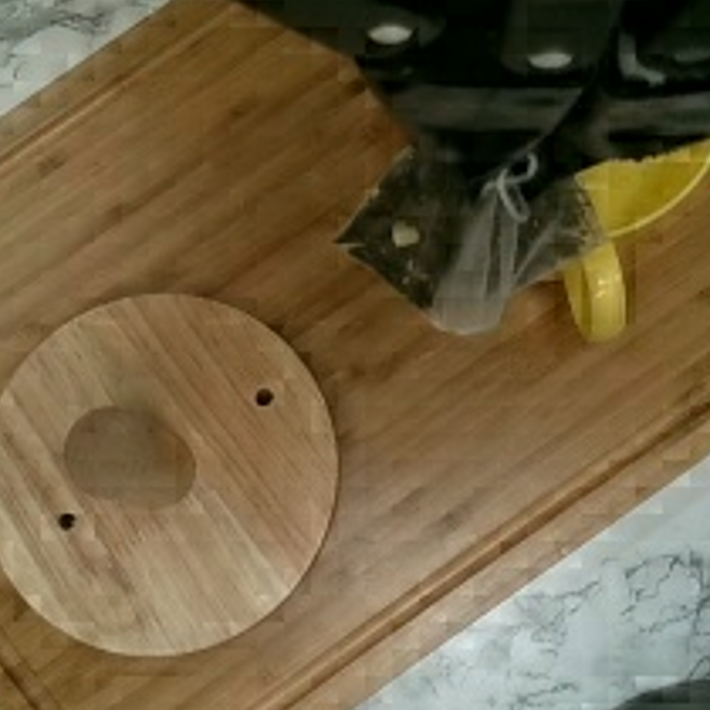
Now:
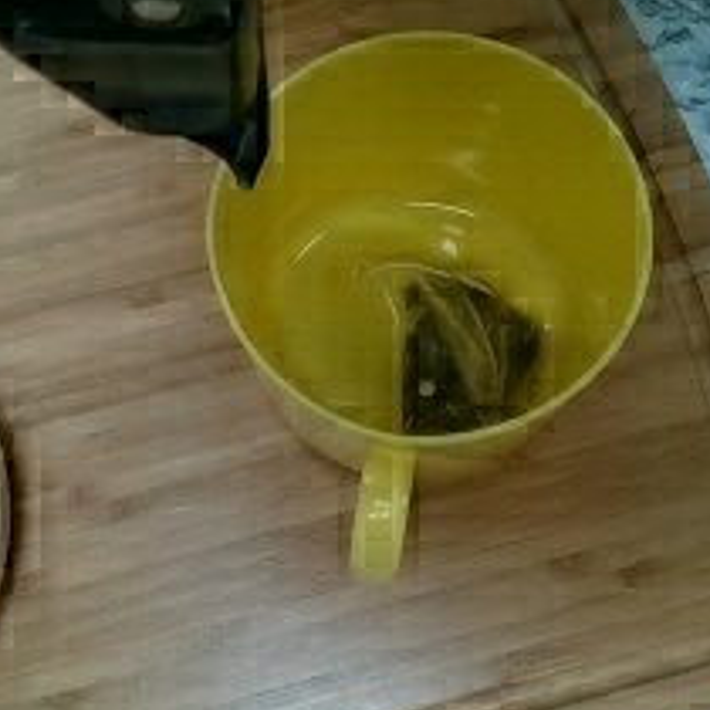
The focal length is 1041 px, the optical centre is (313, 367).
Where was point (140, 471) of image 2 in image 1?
[390, 338]
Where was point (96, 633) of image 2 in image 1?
[407, 455]
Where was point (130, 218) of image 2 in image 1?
[304, 164]
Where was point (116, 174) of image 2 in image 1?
[280, 136]
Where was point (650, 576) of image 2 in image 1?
out of view
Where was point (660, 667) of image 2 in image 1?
out of view
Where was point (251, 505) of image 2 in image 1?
[477, 332]
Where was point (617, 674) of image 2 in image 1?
out of view
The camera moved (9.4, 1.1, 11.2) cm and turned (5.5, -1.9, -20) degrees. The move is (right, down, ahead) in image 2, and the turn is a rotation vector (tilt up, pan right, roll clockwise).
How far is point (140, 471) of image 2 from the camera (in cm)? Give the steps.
In image 1: (390, 338)
Lens distortion: small
Corrected for the turn = (390, 338) rotated by (-5.5, 1.9, 20) degrees = (412, 470)
Shift in x = 412 - 140 = 272 px
Pixels from centre = 412 - 313 = 99 px
Depth = (focal length * move right - pixels from centre * move ahead) / shift = (1041 * 9.4 - 99 * 11.2) / 272 = (9785.4 - 1108.8) / 272 = 8676.6 / 272 = 31.9 cm
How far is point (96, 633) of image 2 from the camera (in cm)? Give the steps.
In image 1: (407, 455)
Lens distortion: small
Corrected for the turn = (407, 455) rotated by (-5.5, 1.9, 20) degrees = (389, 589)
Shift in x = 389 - 96 = 293 px
Pixels from centre = 389 - 313 = 76 px
Depth = (focal length * move right - pixels from centre * move ahead) / shift = (1041 * 9.4 - 76 * 11.2) / 293 = (9785.4 - 851.2) / 293 = 8934.2 / 293 = 30.5 cm
